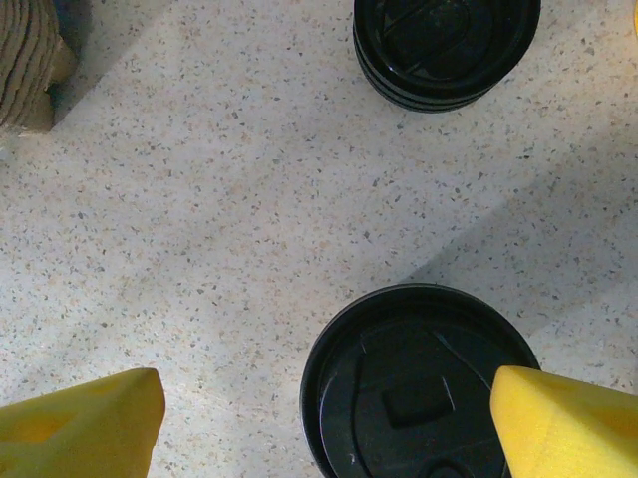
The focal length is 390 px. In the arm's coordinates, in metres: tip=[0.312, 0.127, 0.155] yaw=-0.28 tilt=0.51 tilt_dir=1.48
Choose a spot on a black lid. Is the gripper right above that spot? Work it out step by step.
Black lid: pixel (433, 55)
Going straight down, the gripper lands at: (338, 348)
Gap right in the image ≈ 0.049 m
Gap up in the image ≈ 0.139 m
Image right, in the arm's axes = (cos(yaw), sin(yaw)) = (cos(-0.28), sin(-0.28)) = (0.961, -0.276)
Image up, in the arm's axes = (-sin(yaw), cos(yaw)) = (0.276, 0.961)
Move = gap right * image right + gap up * image up = 0.049 * (0.961, -0.276) + 0.139 * (0.276, 0.961) = (0.085, 0.120) m
New position = tip + move = (0.312, 0.127) + (0.085, 0.120) = (0.397, 0.247) m
Distance to move = sqrt(0.085^2 + 0.120^2) = 0.147 m
Lined up (within 0.02 m)? 0.147 >= 0.02, so no
